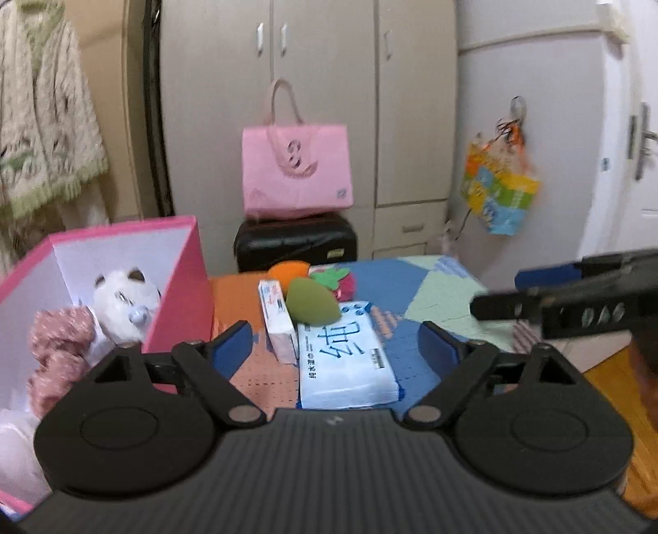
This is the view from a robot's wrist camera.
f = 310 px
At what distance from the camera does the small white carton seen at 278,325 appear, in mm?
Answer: 254 mm
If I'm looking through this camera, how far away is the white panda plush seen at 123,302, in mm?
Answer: 233 mm
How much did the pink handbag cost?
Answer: Can't tell from the photo.
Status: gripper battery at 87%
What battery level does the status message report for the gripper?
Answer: The gripper battery is at 87%.
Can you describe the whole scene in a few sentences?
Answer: A black gripper reaches toward a patchwork-patterned surface holding a white and blue packet, a narrow white carton and several colourful soft-looking items. An open pink and white box with a plush toy sits on the left. Behind are pale cupboards, a pink bag resting on a black case, and a colourful bag hanging on the wall.
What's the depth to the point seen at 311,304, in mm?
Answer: 280 mm
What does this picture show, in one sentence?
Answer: It shows a robotic-style gripper in front of a colourful patchwork surface with assorted small items, in a room with pale cupboards.
